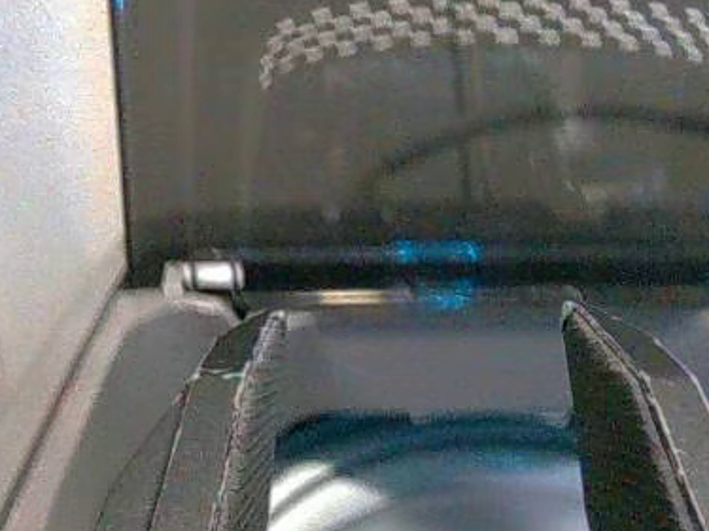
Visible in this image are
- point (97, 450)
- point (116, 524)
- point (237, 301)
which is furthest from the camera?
point (237, 301)

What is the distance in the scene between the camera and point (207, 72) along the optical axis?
41.5cm

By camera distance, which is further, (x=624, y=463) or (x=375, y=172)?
(x=375, y=172)

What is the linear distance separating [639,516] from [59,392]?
30.5cm

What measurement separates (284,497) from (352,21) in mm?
290

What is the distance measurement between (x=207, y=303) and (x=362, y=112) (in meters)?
0.14

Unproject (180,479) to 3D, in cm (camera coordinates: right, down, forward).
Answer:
(-1.7, 2.1, 7.7)

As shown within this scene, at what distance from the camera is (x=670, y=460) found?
3.06 inches

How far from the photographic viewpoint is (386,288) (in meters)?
0.45

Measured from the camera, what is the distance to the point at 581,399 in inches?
4.01

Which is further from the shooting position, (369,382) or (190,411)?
(369,382)

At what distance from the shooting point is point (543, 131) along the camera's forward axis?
440 millimetres

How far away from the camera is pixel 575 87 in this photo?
1.417 ft

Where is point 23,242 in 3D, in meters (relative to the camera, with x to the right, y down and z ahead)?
(-0.275, -0.019, 0.630)

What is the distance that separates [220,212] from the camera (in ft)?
1.46

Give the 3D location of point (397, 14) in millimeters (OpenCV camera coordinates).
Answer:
(23, -135, 411)

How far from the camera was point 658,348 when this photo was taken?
3.63 inches

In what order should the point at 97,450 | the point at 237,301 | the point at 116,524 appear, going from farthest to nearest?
the point at 237,301, the point at 97,450, the point at 116,524

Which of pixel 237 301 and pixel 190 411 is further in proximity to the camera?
pixel 237 301

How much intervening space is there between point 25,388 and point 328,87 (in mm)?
219

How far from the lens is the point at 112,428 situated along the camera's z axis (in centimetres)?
34.0

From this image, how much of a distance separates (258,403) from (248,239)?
0.36 metres

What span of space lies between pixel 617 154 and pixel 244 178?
0.21m
